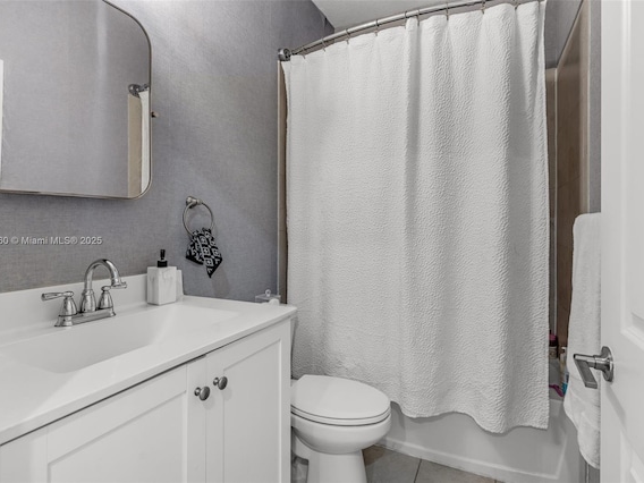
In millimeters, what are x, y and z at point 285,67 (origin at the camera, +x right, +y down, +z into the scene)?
(-195, -922, 2104)

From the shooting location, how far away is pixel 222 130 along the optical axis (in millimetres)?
1749

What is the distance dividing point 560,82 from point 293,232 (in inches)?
62.8

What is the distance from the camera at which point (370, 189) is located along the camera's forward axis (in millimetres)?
1822

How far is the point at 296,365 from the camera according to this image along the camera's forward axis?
2021 millimetres

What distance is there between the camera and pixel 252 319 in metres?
1.12

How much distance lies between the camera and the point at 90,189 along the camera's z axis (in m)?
1.19

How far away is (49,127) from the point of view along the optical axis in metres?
1.09

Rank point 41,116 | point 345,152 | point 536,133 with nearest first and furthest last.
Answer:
point 41,116, point 536,133, point 345,152

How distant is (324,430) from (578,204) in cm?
134

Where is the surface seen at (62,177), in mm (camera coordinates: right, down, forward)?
(-735, -182, 1123)

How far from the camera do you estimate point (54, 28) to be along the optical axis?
3.62 feet

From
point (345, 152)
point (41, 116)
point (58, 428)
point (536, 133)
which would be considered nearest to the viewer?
point (58, 428)

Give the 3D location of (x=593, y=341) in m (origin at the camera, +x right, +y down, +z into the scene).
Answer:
(0.74, 0.27, 1.08)

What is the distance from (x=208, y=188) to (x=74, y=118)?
59 centimetres

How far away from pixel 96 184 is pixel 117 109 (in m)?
0.26

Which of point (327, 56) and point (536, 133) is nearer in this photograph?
point (536, 133)

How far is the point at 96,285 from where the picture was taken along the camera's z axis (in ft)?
3.99

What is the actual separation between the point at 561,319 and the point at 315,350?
48.9 inches

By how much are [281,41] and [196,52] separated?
712 mm

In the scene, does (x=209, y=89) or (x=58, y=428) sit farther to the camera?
(x=209, y=89)

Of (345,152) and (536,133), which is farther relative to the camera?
(345,152)

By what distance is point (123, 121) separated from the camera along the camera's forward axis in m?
1.30
